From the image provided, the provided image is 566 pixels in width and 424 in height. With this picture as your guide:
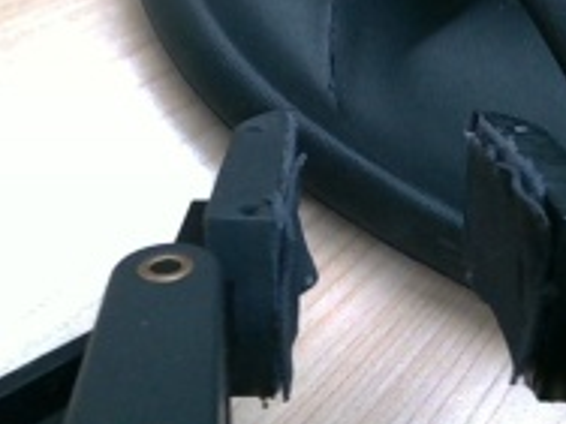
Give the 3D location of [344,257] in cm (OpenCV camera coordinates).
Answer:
(1.5, 1.1, 15.7)

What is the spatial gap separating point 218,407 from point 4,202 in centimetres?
9.8

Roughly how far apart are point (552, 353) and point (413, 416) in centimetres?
7.4

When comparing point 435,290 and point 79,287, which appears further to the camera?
point 435,290

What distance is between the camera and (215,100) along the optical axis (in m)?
0.151

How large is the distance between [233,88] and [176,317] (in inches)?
3.52

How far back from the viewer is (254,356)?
0.271ft

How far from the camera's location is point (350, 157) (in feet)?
0.485

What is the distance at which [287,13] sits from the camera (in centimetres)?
15.7

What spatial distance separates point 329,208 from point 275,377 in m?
0.080

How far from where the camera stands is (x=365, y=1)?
167 millimetres

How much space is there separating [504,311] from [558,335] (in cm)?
1.2

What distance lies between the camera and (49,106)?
14.7 centimetres

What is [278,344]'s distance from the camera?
0.083m

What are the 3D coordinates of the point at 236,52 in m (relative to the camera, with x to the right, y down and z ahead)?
(-0.011, -0.036, 0.148)

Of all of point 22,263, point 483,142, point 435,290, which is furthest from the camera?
point 435,290

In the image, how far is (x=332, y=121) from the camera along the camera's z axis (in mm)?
150

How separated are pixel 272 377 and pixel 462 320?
90 mm

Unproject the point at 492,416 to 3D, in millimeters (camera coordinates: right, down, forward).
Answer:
(50, 48, 156)

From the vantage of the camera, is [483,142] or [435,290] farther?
[435,290]

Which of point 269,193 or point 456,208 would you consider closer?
point 269,193

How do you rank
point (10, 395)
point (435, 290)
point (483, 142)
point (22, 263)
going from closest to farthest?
1. point (10, 395)
2. point (483, 142)
3. point (22, 263)
4. point (435, 290)

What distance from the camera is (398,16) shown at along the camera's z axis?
16.9cm
